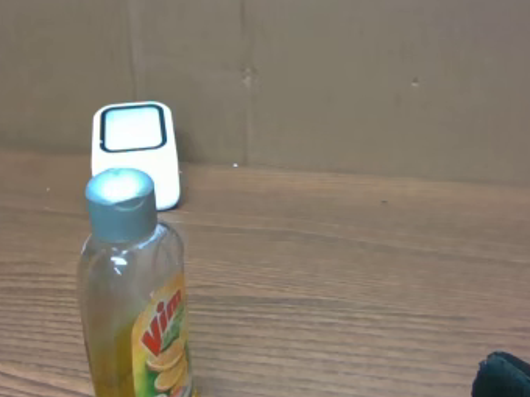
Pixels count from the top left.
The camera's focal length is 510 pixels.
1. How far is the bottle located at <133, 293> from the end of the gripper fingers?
around 5.8 inches
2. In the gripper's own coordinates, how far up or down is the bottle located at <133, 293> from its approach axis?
down by 2.7 inches
